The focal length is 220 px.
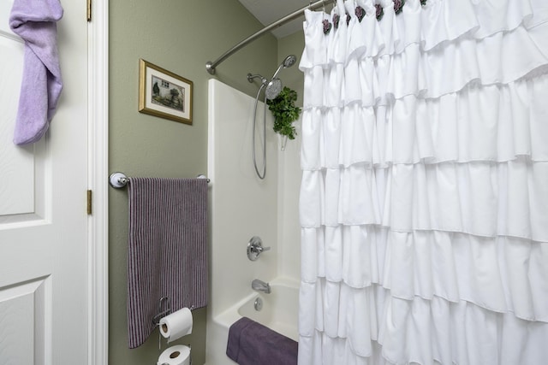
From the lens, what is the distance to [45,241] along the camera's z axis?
2.29 ft

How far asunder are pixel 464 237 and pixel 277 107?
1361mm

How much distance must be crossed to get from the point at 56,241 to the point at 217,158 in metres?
0.75

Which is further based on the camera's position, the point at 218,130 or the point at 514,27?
the point at 218,130

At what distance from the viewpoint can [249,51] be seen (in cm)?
155

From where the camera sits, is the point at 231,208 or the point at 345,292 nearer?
the point at 345,292

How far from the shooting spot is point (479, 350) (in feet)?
2.19

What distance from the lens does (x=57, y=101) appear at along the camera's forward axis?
708 mm

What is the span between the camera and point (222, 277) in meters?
1.30

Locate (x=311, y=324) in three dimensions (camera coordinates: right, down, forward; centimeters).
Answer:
(16, 60, 92)

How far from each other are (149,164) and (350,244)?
922mm

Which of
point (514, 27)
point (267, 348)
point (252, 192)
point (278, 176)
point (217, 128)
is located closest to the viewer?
point (514, 27)

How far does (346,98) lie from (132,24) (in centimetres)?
93

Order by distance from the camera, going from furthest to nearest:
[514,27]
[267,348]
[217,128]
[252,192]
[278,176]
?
[278,176] > [252,192] > [217,128] > [267,348] > [514,27]

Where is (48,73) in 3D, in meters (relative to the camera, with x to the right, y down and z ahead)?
(-0.70, -0.34, 0.67)

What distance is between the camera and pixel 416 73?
720 millimetres

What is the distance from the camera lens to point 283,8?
59.7 inches

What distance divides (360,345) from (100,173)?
1.15 meters

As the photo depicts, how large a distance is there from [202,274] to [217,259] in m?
0.18

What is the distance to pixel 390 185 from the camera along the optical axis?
2.61 ft

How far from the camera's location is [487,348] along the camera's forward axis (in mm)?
653

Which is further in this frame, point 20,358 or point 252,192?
point 252,192

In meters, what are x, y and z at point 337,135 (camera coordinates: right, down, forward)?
(0.25, -0.19, 0.86)
